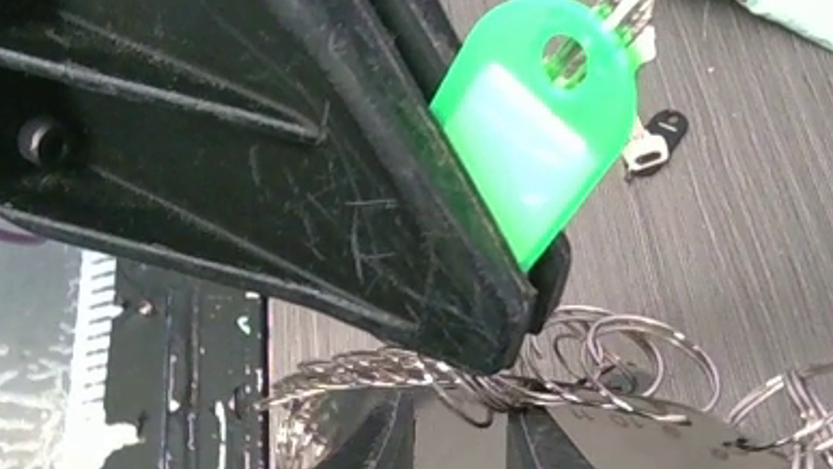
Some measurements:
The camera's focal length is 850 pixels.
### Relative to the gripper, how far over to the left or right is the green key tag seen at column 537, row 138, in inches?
0.4 inches right

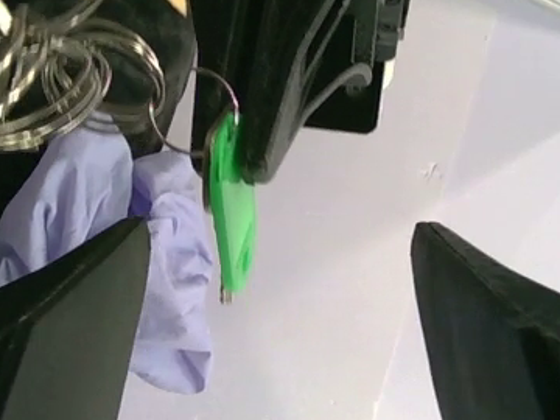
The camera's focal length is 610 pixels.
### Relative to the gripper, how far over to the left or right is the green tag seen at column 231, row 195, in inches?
0.4 inches left

